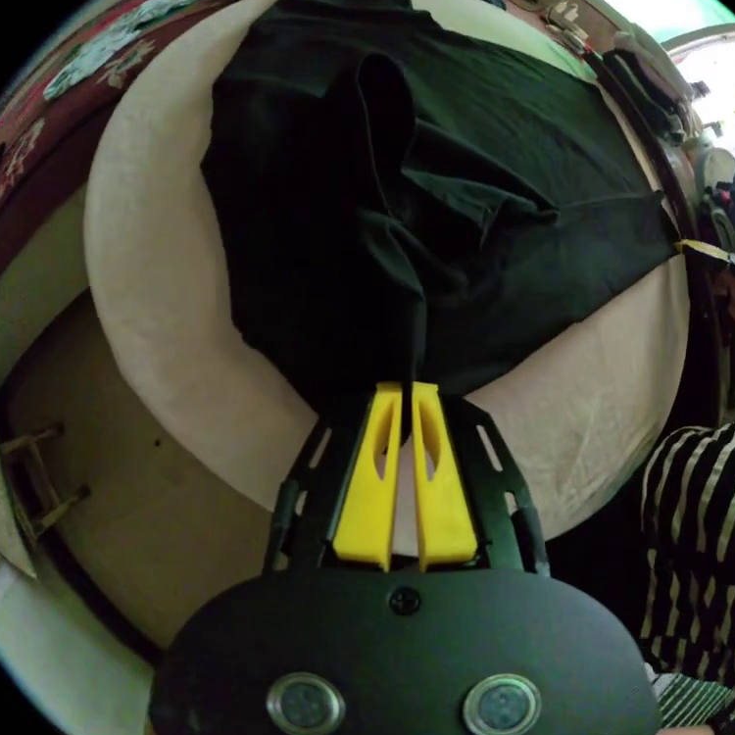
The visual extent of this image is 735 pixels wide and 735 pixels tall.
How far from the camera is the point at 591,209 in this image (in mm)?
240

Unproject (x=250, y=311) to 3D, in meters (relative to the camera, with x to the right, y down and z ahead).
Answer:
(-0.075, -0.036, 0.167)

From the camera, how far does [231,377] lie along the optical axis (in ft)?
0.563

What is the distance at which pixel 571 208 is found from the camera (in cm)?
23.1

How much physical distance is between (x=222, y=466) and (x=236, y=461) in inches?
0.46

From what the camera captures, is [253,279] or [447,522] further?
[253,279]

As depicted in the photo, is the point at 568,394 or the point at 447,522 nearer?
the point at 447,522

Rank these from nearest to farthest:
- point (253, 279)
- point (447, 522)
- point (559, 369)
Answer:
point (447, 522) < point (253, 279) < point (559, 369)

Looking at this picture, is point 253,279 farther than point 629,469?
No

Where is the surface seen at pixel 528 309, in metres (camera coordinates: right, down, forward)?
(0.139, -0.053, 0.210)

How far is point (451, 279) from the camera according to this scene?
205mm

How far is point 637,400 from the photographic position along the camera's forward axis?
0.880 feet

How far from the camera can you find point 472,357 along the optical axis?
0.676ft

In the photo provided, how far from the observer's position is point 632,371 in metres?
0.264

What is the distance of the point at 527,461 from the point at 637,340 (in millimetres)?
265

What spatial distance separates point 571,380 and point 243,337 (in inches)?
11.90

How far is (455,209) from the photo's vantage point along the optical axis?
0.202 meters

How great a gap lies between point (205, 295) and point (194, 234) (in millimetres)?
47

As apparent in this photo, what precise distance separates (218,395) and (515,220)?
0.280m

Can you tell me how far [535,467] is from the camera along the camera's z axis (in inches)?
9.00

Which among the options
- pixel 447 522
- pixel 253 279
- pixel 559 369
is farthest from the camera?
pixel 559 369

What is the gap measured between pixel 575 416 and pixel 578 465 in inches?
2.55

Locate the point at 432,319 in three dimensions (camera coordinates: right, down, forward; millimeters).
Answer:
(50, -38, 208)
